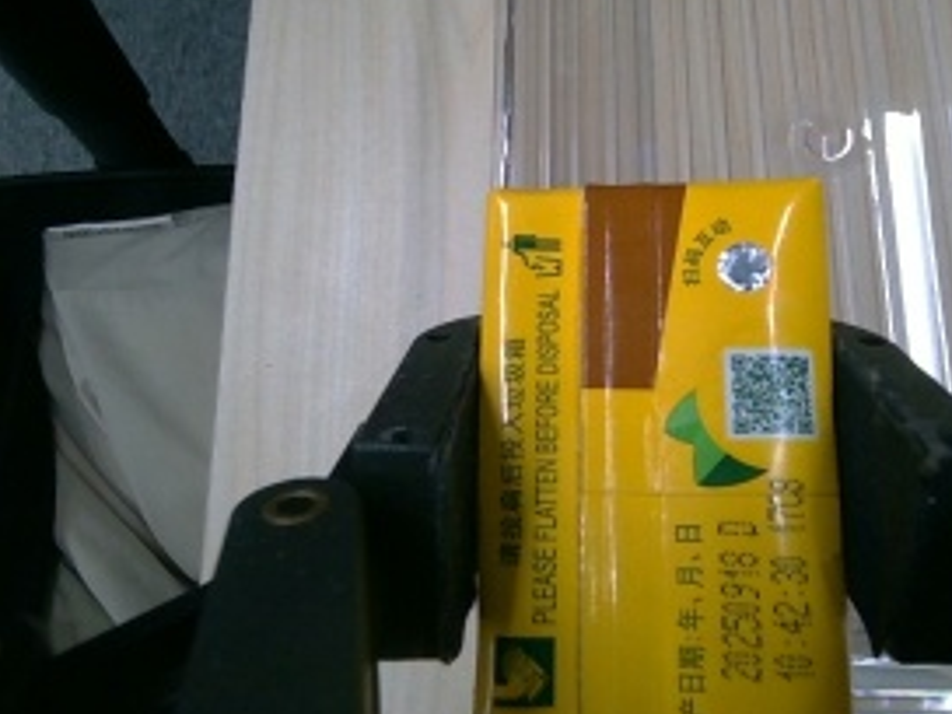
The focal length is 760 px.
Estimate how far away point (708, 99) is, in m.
0.215
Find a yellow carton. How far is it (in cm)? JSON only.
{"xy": [659, 502], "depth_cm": 6.9}
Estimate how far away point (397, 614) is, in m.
0.070
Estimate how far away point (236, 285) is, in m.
0.207
